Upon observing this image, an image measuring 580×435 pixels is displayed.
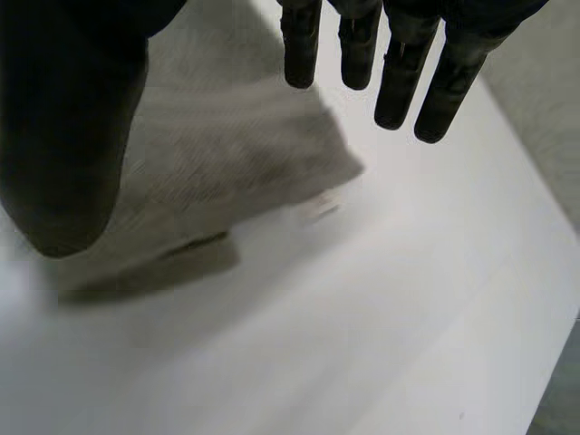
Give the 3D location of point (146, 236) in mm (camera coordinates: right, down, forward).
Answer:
(-86, 14, 218)

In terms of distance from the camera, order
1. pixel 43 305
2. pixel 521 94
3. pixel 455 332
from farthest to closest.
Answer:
pixel 521 94
pixel 455 332
pixel 43 305

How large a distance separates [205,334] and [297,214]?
0.116m

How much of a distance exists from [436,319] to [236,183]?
0.219m

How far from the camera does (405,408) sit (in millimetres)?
275

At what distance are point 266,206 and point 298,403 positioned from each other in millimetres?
138

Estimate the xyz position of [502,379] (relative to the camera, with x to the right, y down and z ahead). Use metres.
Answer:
(0.212, 0.162, 0.348)

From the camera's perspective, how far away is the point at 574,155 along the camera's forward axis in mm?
554

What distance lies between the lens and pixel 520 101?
22.91 inches

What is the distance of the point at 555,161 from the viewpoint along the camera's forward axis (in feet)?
1.882

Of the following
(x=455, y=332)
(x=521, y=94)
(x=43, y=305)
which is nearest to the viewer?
(x=43, y=305)

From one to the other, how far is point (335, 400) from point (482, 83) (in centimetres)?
58.3

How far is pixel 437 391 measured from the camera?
0.298m

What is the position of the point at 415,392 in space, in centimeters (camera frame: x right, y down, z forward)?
(10.3, 14.3, 28.5)

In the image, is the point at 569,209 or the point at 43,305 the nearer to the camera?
the point at 43,305

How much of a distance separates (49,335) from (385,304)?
0.774 ft

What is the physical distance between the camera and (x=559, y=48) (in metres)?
0.526

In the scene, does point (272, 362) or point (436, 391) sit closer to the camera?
point (272, 362)

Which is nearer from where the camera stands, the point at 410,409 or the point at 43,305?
the point at 43,305

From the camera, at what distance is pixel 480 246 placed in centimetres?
40.6

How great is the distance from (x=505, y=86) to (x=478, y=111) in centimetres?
9.0

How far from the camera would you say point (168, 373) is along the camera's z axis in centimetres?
20.0

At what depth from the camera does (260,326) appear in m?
0.236
